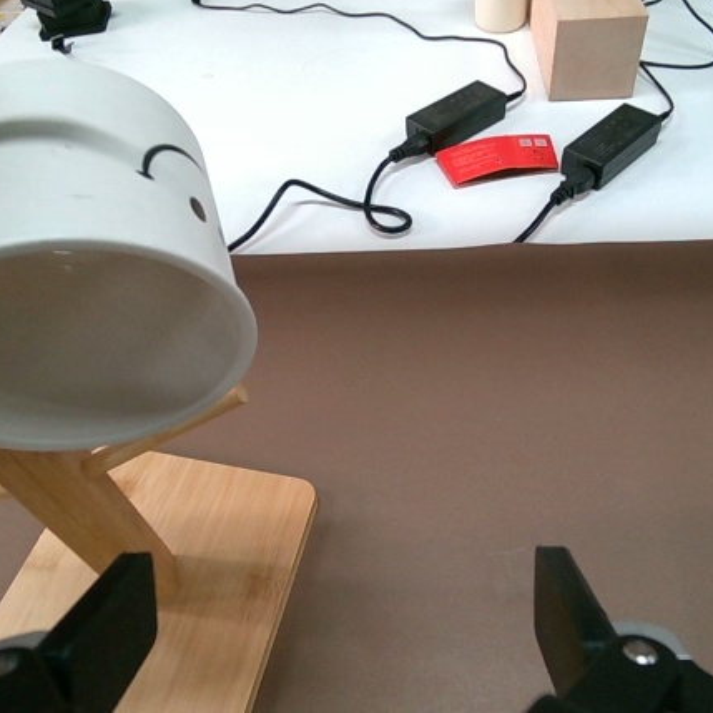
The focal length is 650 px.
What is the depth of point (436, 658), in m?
0.341
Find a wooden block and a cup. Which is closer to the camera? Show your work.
Wooden block: at (589, 15), depth ≈ 65.7 cm
Cup: at (52, 273), depth ≈ 19.0 cm
Compare the depths: 19.0 < 65.7
Answer: cup
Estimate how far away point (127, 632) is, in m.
0.134
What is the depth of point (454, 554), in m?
0.378
